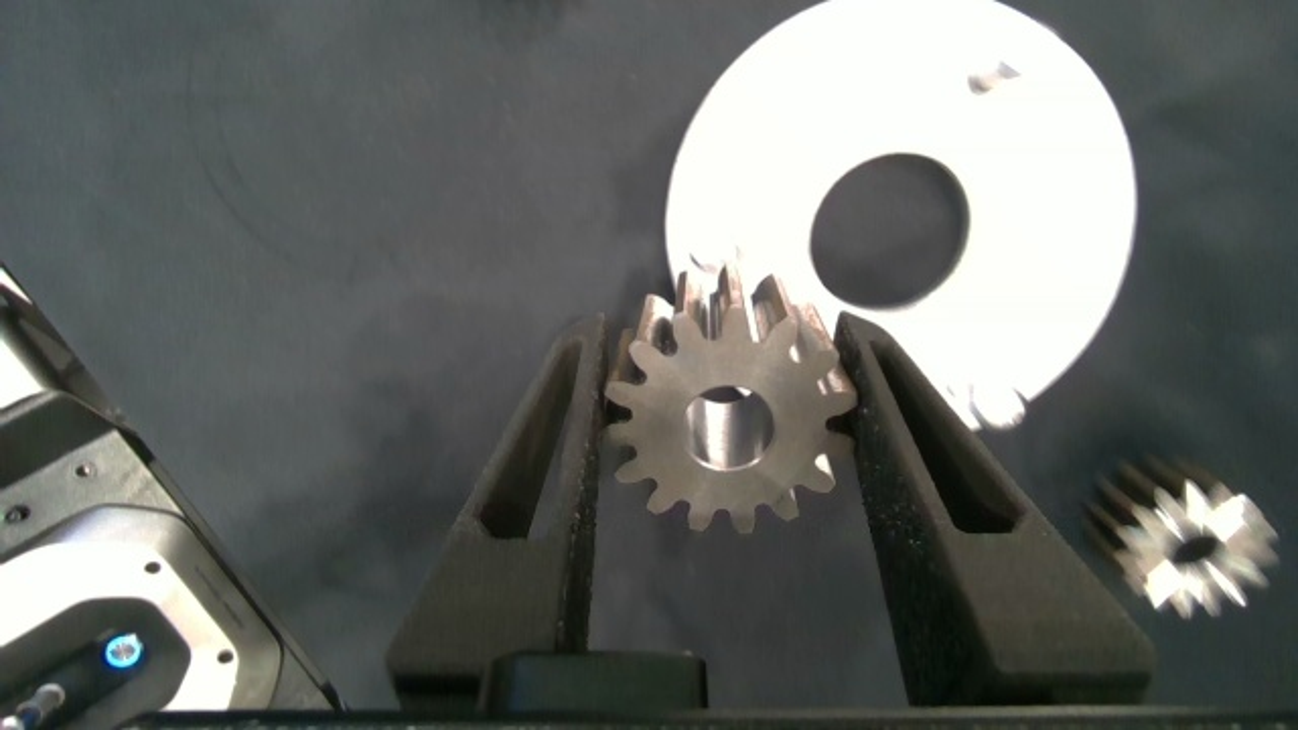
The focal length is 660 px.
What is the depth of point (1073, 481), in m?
0.224
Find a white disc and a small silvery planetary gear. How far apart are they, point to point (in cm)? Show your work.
White disc: pixel (940, 80), depth ≈ 19.1 cm
Small silvery planetary gear: pixel (727, 382), depth ≈ 10.3 cm
Offset in the image plane ≈ 11.2 cm
Depth offset = 19.1 - 10.3 = 8.8 cm
Straight-line distance = √(offset in the image plane² + depth offset²) = √(11.2² + 8.8²) = 14.2 cm
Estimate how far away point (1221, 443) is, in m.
0.215
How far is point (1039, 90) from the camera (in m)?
0.189
